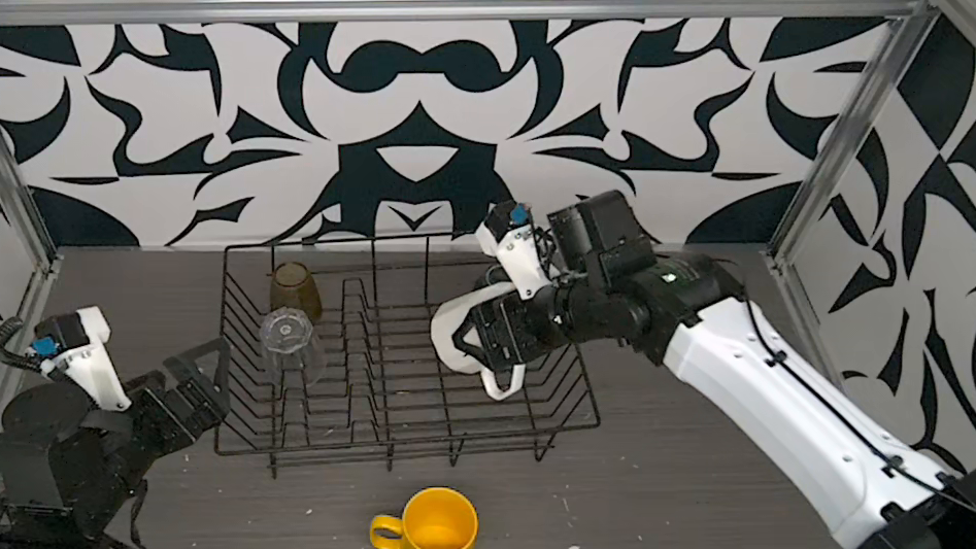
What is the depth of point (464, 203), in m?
1.21
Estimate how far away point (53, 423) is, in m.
0.53
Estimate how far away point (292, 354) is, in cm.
99.2
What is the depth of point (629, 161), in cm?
116.1
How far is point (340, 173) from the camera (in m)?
1.18
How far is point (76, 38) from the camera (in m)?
1.01
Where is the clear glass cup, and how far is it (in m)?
(289, 335), 0.985 m
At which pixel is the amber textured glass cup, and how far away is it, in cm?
(293, 287), 105.8 cm
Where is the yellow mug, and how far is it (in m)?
(435, 533), 0.918 m
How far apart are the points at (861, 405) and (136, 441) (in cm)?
99.6
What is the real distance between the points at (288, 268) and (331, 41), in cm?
30.3
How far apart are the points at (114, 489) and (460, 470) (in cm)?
49.7
